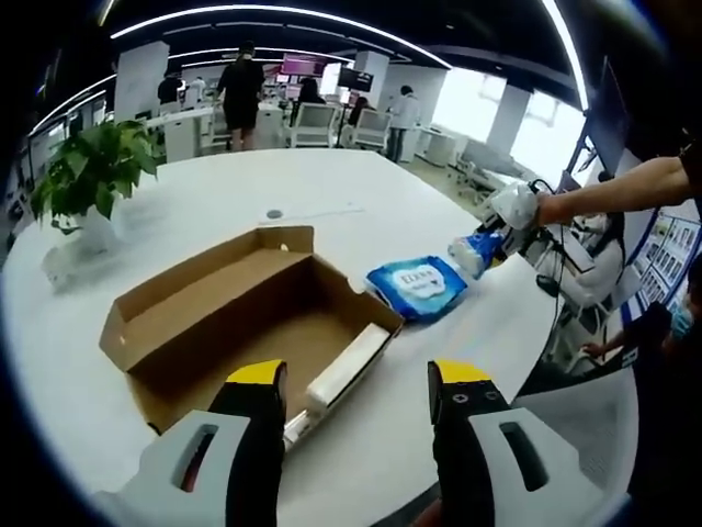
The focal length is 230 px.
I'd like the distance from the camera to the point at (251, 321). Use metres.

0.270 metres

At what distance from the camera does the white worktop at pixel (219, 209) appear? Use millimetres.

495 millimetres

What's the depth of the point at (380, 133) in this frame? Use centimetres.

293.0 centimetres

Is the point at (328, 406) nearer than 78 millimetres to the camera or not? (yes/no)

no

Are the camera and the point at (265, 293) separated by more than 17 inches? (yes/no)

no

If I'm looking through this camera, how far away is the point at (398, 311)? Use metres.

0.341 metres

